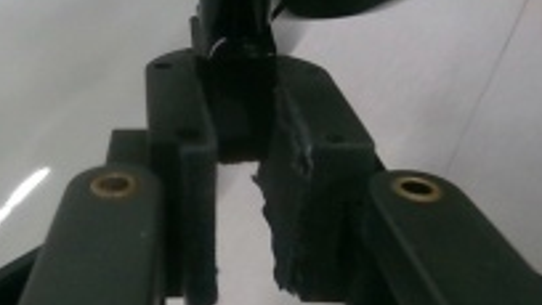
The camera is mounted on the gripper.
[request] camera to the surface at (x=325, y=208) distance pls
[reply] 93 millimeters
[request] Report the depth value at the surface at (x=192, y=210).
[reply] 89 millimeters
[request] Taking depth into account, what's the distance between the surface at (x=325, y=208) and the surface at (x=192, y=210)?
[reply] 21 millimeters
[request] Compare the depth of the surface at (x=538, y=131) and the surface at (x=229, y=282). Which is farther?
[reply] the surface at (x=538, y=131)
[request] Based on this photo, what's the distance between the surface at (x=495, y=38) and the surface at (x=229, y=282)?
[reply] 209 millimeters
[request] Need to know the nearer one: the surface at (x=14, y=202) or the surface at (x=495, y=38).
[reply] the surface at (x=14, y=202)
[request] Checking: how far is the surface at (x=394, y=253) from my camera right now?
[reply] 75 millimeters
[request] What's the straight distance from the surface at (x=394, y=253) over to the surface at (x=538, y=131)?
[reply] 239 millimeters
